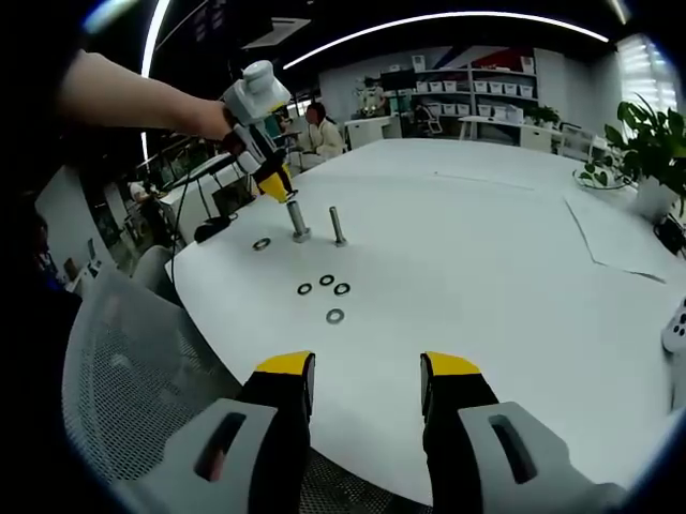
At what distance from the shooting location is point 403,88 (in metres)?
3.08

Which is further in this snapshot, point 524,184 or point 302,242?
point 524,184

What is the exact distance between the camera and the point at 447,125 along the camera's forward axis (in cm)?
391.6

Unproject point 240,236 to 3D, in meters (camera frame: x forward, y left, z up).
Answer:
(0.448, 0.254, 0.042)

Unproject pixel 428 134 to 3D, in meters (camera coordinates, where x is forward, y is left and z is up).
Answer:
(3.935, -1.440, 2.448)

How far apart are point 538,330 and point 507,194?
33.4 centimetres

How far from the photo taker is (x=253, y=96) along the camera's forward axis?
0.20 metres

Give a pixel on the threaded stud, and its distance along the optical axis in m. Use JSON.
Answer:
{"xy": [338, 226], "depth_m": 0.320}

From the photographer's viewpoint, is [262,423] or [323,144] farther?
[323,144]

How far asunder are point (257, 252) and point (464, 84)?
5.44 metres

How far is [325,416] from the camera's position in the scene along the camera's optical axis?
145 millimetres

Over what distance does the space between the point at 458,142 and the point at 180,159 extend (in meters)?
4.99

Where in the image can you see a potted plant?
(644, 161)

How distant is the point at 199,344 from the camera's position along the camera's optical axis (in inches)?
8.93

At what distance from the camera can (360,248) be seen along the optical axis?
320 millimetres

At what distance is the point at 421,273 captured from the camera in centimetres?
25.7

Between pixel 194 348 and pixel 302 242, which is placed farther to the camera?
pixel 302 242

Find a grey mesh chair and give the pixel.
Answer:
(139, 364)

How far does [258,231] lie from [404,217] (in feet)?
0.97

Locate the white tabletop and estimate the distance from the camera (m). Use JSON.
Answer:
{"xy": [504, 280], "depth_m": 0.219}

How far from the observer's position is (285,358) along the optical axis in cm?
10.2

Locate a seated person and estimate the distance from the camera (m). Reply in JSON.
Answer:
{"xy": [319, 134], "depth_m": 2.169}
